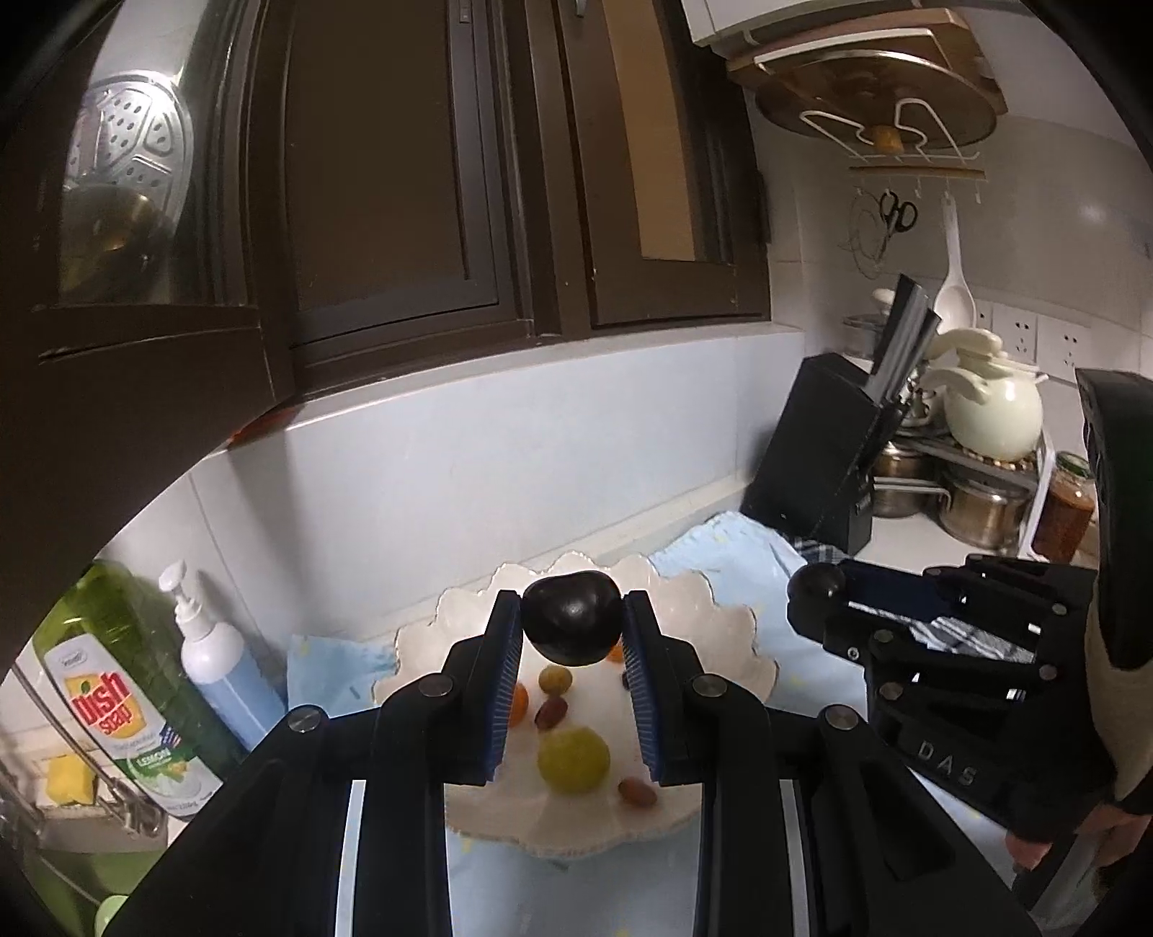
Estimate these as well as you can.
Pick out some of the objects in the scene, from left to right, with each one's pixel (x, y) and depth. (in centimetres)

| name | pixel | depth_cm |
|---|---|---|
| white pump bottle | [215, 656] | 22.6 |
| white scalloped bowl | [517, 808] | 23.1 |
| yellow fruit | [553, 680] | 33.1 |
| yellow fruit | [575, 761] | 24.0 |
| black knife block | [813, 480] | 45.8 |
| black scissors | [898, 216] | 41.5 |

